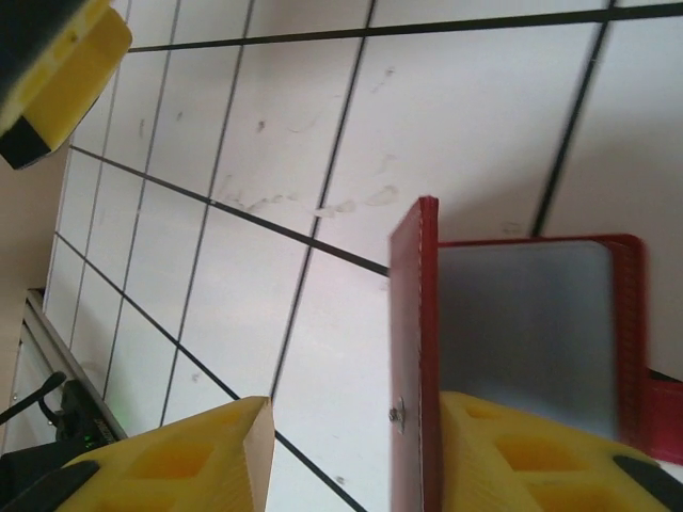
For this photo, is the red wallet @ column 523, row 320 or the spot at pixel column 59, row 296 closer to the camera?
(A) the spot at pixel column 59, row 296
(B) the red wallet @ column 523, row 320
(B)
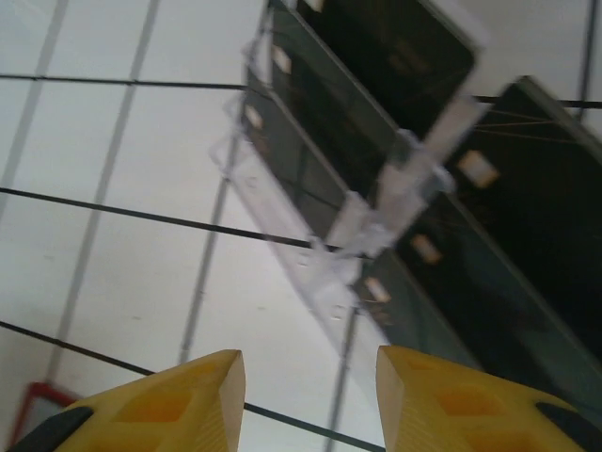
For this photo, is the spot at pixel column 150, row 319 or the spot at pixel column 441, row 77 closer to the camera?
(A) the spot at pixel column 441, row 77
(B) the spot at pixel column 150, row 319
(A)
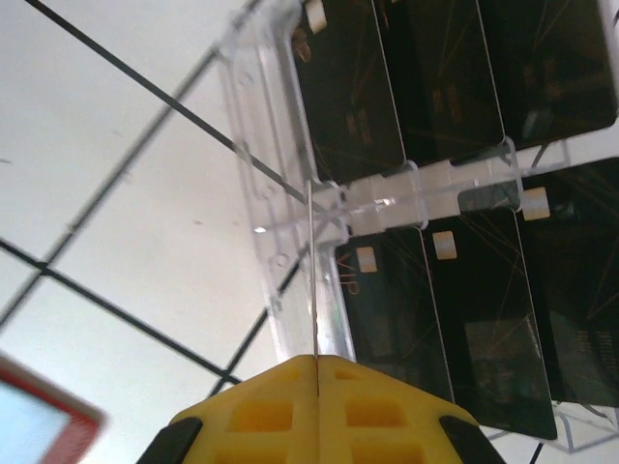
For this photo, is the spot at pixel column 296, row 159 or the spot at pixel column 440, row 157 closer to the camera?
(A) the spot at pixel column 440, row 157
(B) the spot at pixel column 296, row 159
(A)
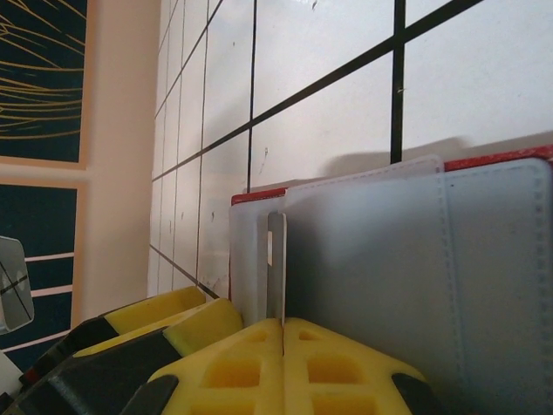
For this photo, is the credit card @ column 276, row 259 or the spot at pixel column 172, row 296 closer to the camera?
(A) the credit card @ column 276, row 259
(B) the spot at pixel column 172, row 296
(A)
